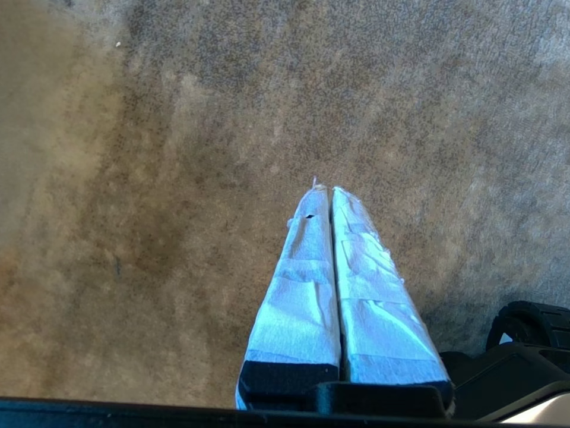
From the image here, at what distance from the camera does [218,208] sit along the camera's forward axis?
1.711 ft

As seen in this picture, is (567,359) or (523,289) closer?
(567,359)

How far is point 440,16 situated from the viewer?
0.482 meters

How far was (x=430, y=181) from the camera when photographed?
515 mm

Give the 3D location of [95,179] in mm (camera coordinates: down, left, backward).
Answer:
(-45, 254, -515)

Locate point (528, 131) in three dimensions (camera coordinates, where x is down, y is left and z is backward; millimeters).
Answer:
(-109, -323, -504)

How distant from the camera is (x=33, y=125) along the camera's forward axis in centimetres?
50.5

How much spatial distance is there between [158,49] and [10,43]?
18.6cm

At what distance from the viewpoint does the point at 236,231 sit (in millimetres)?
526

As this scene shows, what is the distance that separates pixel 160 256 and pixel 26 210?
189 mm

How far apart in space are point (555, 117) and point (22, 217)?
72.6cm

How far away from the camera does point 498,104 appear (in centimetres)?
49.8

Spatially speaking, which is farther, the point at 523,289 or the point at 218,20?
the point at 523,289

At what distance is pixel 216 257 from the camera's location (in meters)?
0.532

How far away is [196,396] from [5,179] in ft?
1.318

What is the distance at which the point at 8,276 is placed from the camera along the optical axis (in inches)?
21.22

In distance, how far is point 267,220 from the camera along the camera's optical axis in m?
0.523

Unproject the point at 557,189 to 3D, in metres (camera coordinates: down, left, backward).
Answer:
(-0.034, -0.371, -0.516)

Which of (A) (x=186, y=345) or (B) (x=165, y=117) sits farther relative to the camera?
(A) (x=186, y=345)

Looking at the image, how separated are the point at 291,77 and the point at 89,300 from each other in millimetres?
412

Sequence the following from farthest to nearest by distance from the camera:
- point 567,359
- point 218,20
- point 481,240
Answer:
point 481,240
point 218,20
point 567,359

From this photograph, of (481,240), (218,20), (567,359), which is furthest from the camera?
(481,240)

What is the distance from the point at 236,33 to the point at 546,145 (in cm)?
43.4
